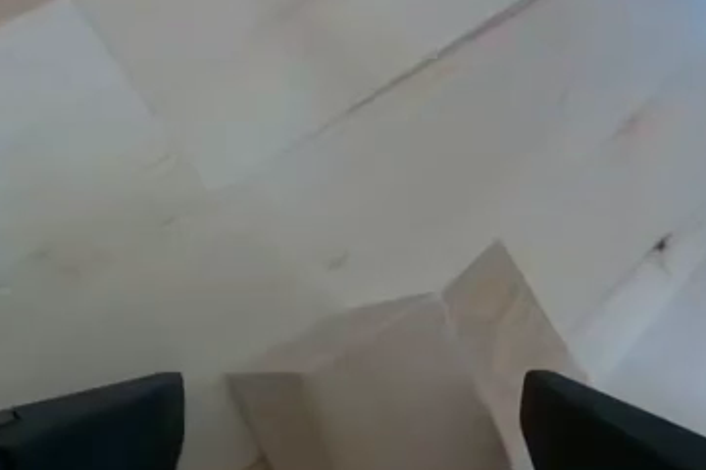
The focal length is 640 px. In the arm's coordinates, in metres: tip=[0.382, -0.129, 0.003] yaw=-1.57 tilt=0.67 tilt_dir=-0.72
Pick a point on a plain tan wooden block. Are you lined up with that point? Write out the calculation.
Plain tan wooden block: at (408, 463)
Going straight down, the gripper lands at: (345, 402)
Gap right in the picture ~ 0.005 m
Gap up in the picture ~ -0.010 m
Picture right, in the arm's axes = (cos(yaw), sin(yaw)) = (cos(-1.57), sin(-1.57)) = (0.001, -1.000)
Picture up, in the arm's axes = (-sin(yaw), cos(yaw)) = (1.000, 0.001)
Move = gap right * picture right + gap up * picture up = 0.005 * (0.001, -1.000) + (-0.010) * (1.000, 0.001) = (-0.010, -0.005) m
Target = tip + move = (0.382, -0.129) + (-0.010, -0.005) = (0.372, -0.134) m
Length of the move = sqrt((-0.010)**2 + (-0.005)**2) = 0.011 m
Lined up (within 0.02 m)? 0.011 < 0.02, so yes
